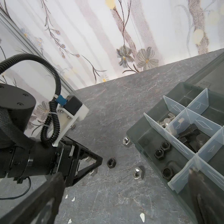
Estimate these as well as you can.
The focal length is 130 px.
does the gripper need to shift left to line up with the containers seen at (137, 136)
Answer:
No
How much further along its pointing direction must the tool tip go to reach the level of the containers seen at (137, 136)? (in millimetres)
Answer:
202 millimetres
